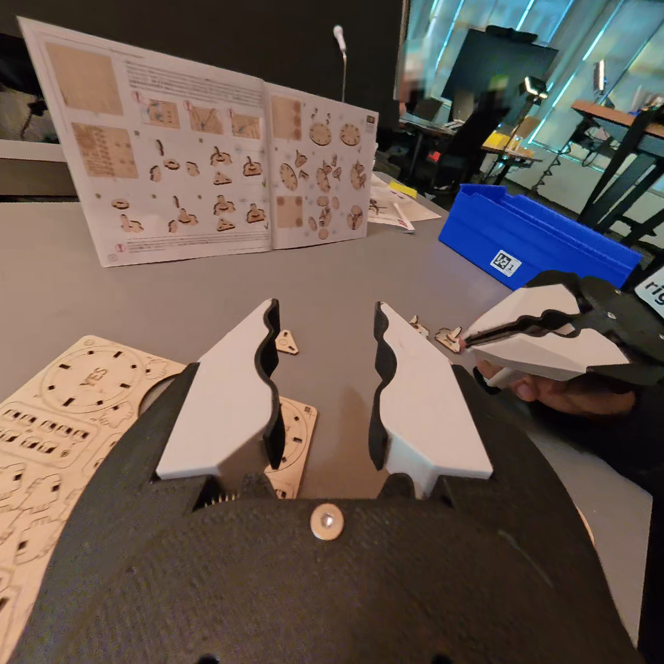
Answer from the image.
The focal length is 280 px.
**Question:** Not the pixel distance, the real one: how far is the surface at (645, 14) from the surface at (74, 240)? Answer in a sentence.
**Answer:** The vector from the surface at (645, 14) to the surface at (74, 240) has a length of 7418 millimetres.

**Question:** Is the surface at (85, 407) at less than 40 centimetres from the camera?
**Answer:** yes

